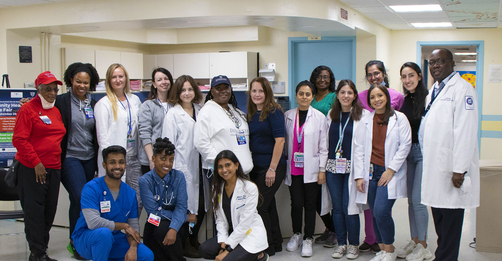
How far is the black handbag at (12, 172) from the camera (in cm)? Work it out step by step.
Edges: (14, 157), (11, 187)
True size: about 23.2 cm
Size in pixels = sqrt((14 - 11)^2 + (187 - 157)^2) = 30 px
Focal length: about 400 px
Distance = focal length * true size / size in pixels = 400 * 23.2 / 30 = 309.3 cm
